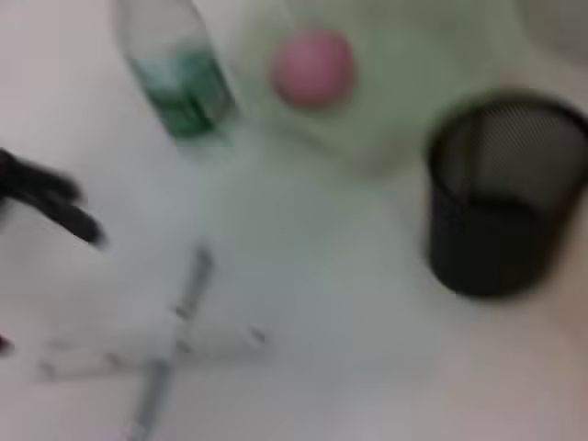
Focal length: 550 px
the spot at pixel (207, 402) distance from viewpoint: 0.348 m
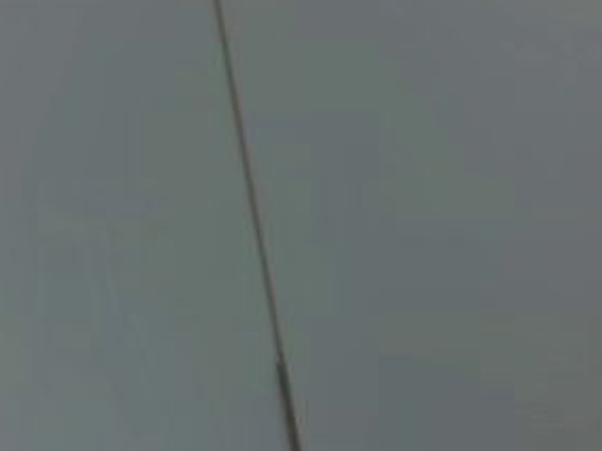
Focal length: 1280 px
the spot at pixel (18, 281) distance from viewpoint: 0.583 m
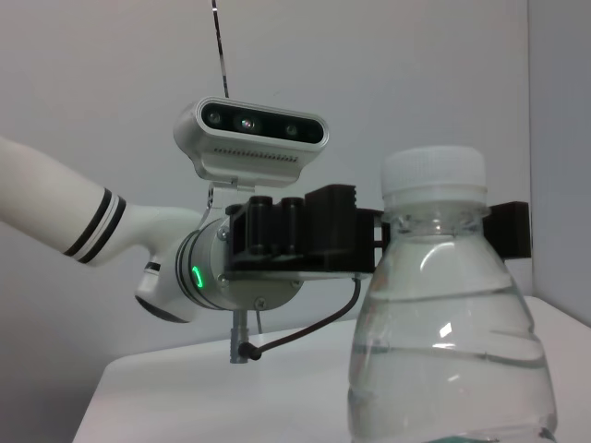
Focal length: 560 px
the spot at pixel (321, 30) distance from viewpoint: 0.698 m
